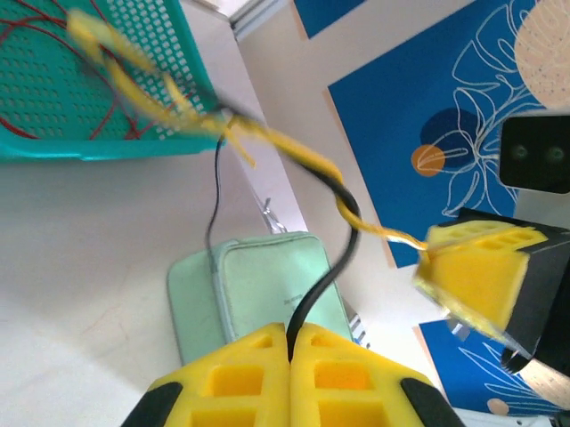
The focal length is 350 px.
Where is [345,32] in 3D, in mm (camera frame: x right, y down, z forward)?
(122, -372, 716)

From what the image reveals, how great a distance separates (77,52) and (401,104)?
1.796 ft

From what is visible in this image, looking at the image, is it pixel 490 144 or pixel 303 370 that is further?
pixel 490 144

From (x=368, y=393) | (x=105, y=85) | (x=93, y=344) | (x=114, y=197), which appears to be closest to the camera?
(x=368, y=393)

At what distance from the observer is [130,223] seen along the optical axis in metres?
0.411

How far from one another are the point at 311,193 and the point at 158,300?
0.474 m

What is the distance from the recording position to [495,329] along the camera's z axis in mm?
147

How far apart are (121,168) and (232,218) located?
187 mm

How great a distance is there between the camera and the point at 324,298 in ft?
1.747

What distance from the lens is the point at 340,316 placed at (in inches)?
21.72

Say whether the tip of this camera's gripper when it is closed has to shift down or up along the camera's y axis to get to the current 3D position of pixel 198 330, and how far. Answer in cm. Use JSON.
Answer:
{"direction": "down", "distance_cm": 9.6}

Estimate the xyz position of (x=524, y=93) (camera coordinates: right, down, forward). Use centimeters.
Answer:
(40.3, -20.1, 58.5)

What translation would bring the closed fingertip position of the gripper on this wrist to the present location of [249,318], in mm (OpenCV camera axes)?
(-41, 83, 297)

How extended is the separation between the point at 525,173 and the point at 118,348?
1.243 feet

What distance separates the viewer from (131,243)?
403 mm

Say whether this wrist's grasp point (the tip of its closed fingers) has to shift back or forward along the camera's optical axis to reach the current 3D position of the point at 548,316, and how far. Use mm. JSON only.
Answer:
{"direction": "forward", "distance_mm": 67}

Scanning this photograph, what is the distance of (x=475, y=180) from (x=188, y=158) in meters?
0.508

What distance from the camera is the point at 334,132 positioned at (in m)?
0.760

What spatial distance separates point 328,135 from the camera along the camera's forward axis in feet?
2.518

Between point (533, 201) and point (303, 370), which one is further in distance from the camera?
point (533, 201)

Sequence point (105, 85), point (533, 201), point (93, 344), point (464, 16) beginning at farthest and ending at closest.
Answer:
point (464, 16) → point (105, 85) → point (93, 344) → point (533, 201)

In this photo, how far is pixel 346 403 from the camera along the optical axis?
0.059 metres

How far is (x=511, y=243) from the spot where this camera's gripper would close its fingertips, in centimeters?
12.4

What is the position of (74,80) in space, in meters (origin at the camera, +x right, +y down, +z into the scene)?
(-0.248, -0.156, 0.408)

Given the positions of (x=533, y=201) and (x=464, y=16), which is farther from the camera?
(x=464, y=16)

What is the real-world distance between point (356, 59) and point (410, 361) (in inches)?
25.62

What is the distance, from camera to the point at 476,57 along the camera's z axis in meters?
0.611
